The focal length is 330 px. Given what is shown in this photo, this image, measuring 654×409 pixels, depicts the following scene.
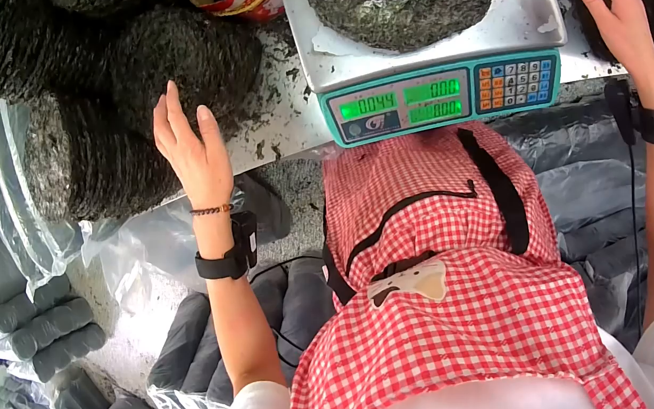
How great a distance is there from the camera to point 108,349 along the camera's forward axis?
220.1 cm

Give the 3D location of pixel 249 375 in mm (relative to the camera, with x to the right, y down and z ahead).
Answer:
(-94, 199, 340)

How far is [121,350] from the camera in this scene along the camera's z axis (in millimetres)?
2181

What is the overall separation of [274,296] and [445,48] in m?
1.270

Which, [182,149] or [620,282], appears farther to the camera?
[620,282]

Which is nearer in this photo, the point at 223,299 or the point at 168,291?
the point at 223,299

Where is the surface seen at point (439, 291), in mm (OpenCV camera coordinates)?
(81, 63, 222)

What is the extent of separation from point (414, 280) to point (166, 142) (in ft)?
0.968

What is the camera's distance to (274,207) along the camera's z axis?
127.8 cm

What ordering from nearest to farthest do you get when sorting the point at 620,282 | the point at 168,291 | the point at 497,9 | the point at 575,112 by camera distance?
the point at 497,9
the point at 620,282
the point at 575,112
the point at 168,291

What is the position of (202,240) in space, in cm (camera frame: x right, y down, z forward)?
(-13.6, 3.8, 33.7)

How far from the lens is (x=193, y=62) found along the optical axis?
38.8cm

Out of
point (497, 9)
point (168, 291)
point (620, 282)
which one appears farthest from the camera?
point (168, 291)

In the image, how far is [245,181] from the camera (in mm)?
1077

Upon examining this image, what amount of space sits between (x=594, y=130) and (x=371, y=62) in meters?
1.126

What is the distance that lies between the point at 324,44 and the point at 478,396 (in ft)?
1.187

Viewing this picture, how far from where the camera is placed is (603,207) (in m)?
0.994

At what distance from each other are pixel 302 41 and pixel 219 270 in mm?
273

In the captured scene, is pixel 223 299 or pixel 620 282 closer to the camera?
pixel 223 299

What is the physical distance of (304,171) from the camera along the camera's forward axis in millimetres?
1371

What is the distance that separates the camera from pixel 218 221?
330 mm

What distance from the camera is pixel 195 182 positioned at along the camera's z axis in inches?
12.98

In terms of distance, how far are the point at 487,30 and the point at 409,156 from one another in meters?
0.224
